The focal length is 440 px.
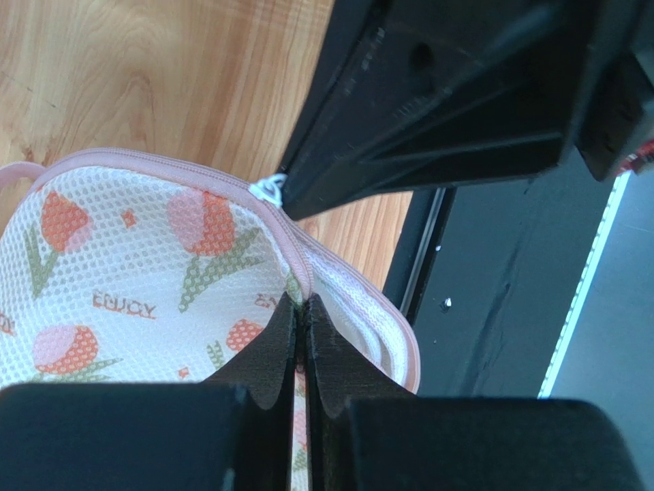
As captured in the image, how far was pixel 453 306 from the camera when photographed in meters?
0.297

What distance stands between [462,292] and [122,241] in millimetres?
219

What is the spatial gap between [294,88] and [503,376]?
0.241 metres

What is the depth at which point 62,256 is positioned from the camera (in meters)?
0.156

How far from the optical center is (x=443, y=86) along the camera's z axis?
0.070m

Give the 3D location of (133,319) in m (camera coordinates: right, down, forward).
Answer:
(-0.075, 0.029, 0.167)

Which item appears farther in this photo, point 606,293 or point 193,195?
point 606,293

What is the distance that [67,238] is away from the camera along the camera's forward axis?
15.3 cm

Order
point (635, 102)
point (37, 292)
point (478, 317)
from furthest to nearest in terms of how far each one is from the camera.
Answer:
point (478, 317) > point (37, 292) > point (635, 102)

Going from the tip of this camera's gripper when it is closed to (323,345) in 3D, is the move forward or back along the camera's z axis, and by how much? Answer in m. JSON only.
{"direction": "back", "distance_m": 0.048}

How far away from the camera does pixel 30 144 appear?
208 mm

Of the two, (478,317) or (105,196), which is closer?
(105,196)

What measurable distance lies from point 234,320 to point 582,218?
0.859 ft

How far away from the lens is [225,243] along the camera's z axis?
0.147 meters

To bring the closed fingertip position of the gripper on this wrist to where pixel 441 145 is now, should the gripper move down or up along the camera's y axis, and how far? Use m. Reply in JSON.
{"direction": "up", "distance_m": 0.044}

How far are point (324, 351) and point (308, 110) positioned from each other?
6.0 cm

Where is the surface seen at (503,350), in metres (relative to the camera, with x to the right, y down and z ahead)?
(0.123, 0.073, 0.314)

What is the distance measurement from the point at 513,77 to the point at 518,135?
1.3 cm

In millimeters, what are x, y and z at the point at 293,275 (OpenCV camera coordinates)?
(-10, 9, 135)

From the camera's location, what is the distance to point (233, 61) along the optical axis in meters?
0.230

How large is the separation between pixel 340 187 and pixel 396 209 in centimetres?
15.3

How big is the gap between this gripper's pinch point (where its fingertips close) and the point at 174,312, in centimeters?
5.3

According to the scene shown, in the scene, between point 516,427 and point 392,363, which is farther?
point 392,363

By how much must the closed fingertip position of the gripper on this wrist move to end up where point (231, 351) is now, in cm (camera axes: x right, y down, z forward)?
(-2.9, 2.1, 2.4)

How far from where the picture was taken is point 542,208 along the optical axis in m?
0.302

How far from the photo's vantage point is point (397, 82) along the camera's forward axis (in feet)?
0.263

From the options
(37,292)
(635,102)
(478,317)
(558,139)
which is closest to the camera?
(635,102)
